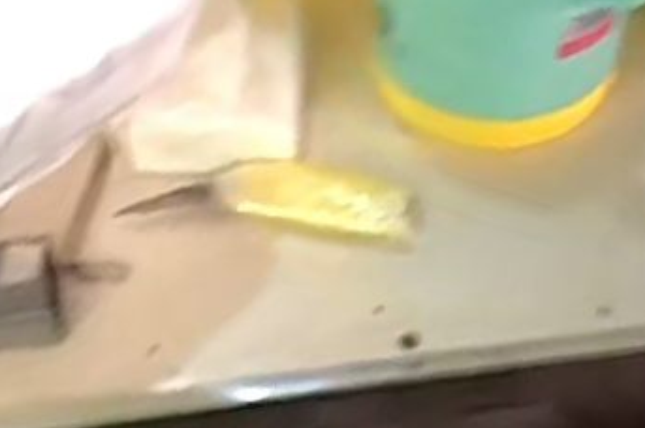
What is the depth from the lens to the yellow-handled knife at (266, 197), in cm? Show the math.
Edges: (122, 208), (410, 237)
Physical span across the view: about 14.9 cm
Apparent span = sqrt((410 - 122)^2 + (237 - 208)^2) = 289 px
Focal length: about 1190 px
Depth = focal length * physical span / apparent span = 1190 * 14.9 / 289 = 61.4 cm
